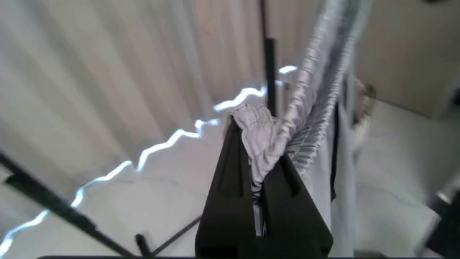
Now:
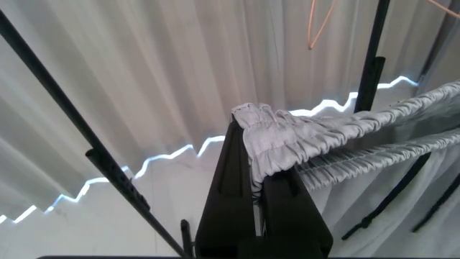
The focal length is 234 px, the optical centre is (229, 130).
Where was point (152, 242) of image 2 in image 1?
out of view
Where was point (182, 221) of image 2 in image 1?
[138, 236]
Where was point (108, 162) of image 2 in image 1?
[34, 185]
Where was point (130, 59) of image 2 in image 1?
[34, 81]
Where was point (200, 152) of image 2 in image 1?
[138, 164]
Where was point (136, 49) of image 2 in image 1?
[38, 69]
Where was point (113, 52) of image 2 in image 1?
[9, 76]
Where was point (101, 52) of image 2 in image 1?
out of view
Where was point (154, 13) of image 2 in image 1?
[52, 28]
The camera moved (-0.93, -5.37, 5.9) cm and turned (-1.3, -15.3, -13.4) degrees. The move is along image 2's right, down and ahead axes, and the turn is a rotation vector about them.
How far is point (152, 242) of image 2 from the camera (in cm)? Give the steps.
In image 1: out of view, so can't triangulate
Depth by eye ≈ 113.6 cm
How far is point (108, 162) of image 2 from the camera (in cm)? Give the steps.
In image 1: (34, 185)
Lens distortion: small
Without the rotation = (34, 185) rotated by (1.3, 15.3, 13.4) degrees = (117, 139)
Disparity in y = 139 - 162 = -23 px
Pixels from centre = 139 - 130 = 9 px
Depth = (focal length · move down - pixels from centre · move ahead) / disparity = (234 · (-5.37) - 9 · 5.9) / (-23) = (-1256.58 - 53.1) / (-23) = -1309.68 / (-23) = 56.9 cm
